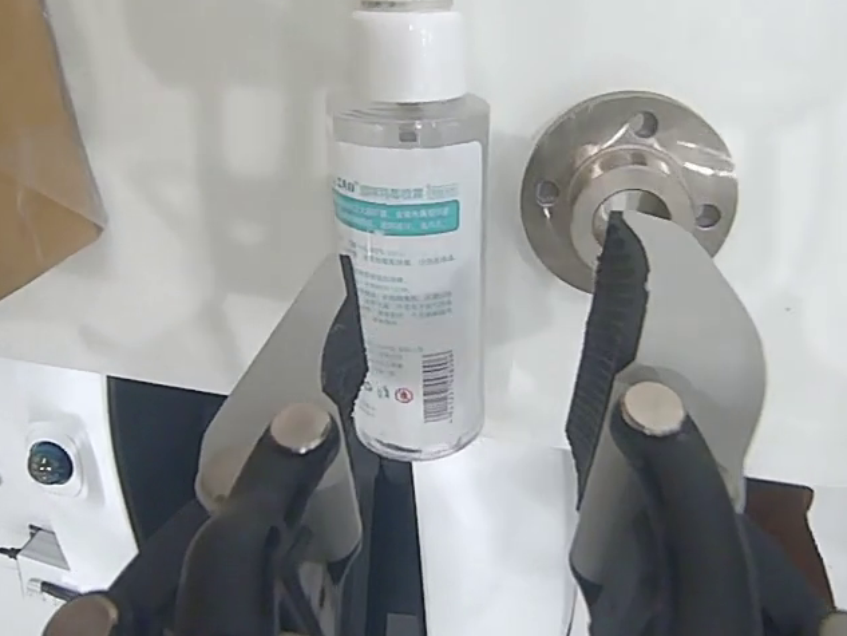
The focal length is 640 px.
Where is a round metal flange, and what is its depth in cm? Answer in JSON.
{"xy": [630, 190], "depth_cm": 15.5}
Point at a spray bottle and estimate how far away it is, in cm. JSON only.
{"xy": [408, 218], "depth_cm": 14.5}
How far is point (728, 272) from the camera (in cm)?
17.7
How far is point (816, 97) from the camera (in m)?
0.154
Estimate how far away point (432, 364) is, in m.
0.163
